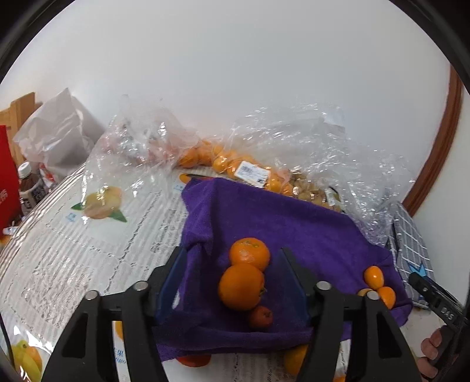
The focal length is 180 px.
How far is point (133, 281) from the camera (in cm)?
14.0
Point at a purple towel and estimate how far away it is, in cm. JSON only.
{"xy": [227, 211], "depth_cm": 24.4}
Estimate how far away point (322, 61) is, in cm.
26.9
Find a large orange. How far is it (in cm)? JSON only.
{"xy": [252, 251], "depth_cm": 17.1}
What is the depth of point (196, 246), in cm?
15.2
